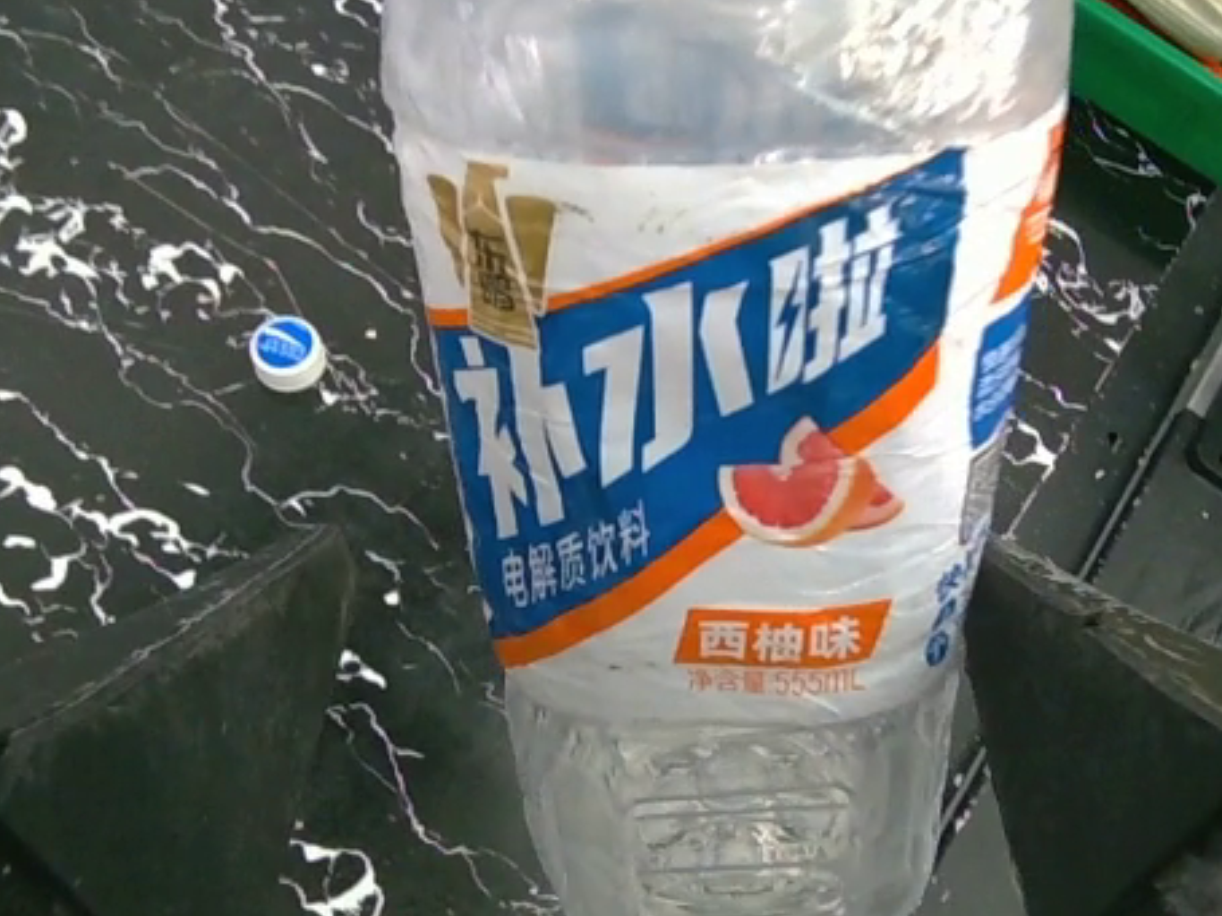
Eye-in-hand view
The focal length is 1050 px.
When the bottle at (x=729, y=28) is spotted before the white cap at (x=288, y=355) during a straight side-to-side glance across the photo, toward which side, left or right, is the glance moving?
(A) left (B) right
Answer: (A)
If you widened the canvas to add room next to the bottle at (x=729, y=28) on the side away from the white cap at (x=288, y=355), which edge would you extend, left or right?
(A) right (B) left
Answer: (A)
If a function returns true when its first argument is farther from the camera, does `check(the bottle at (x=729, y=28), the white cap at (x=288, y=355))` return true?
(A) yes (B) no
Answer: (B)
